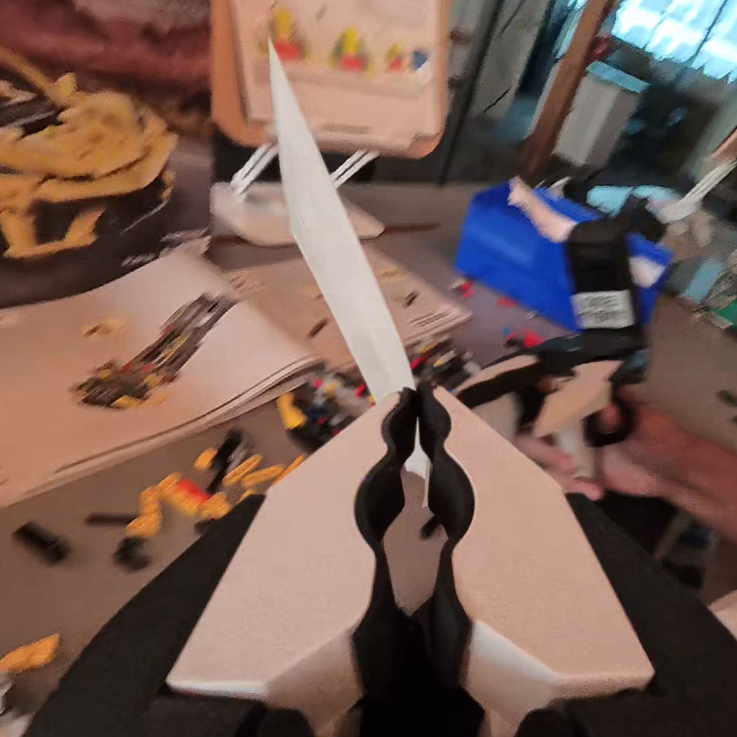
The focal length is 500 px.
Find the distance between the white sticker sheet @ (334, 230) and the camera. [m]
Roughly 0.149 m.
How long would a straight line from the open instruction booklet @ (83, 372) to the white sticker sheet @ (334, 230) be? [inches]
Roughly 13.8 in.
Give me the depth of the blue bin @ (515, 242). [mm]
Roughly 697 mm.
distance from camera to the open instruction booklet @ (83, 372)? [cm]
Roughly 42.5 cm.
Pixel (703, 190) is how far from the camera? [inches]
Roughly 61.9 in.
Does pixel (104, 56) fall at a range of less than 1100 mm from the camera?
Yes.
